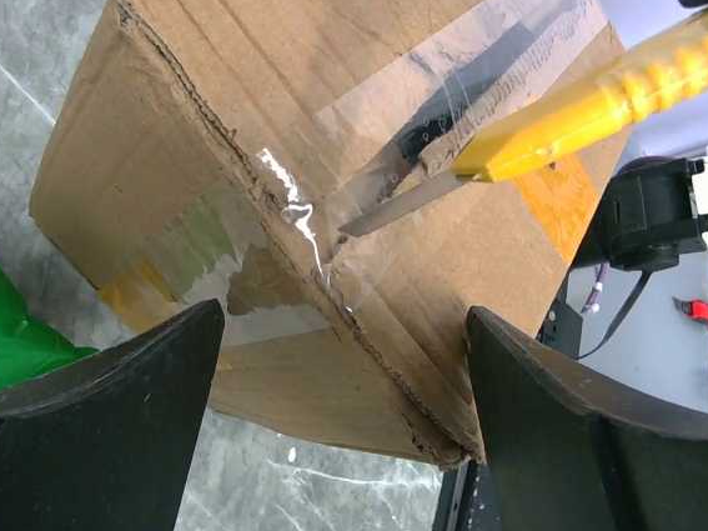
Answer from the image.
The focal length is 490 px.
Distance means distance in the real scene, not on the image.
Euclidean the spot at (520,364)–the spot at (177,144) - 9 centimetres.
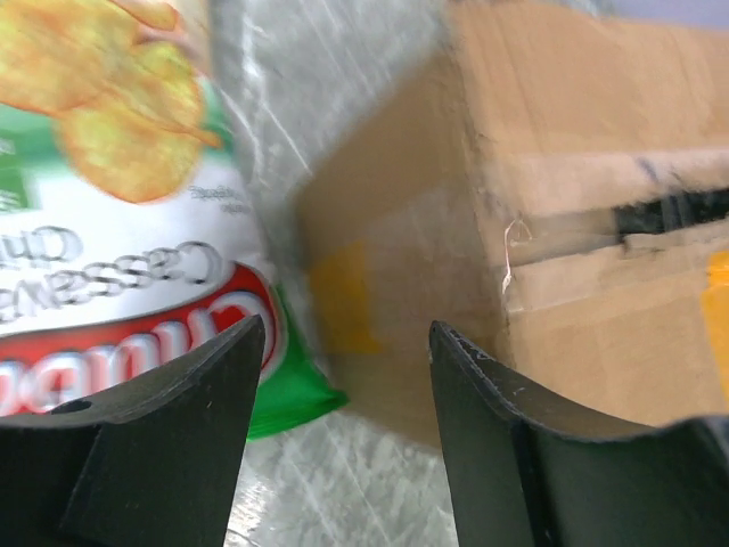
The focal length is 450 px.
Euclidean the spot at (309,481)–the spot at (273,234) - 16 centimetres.
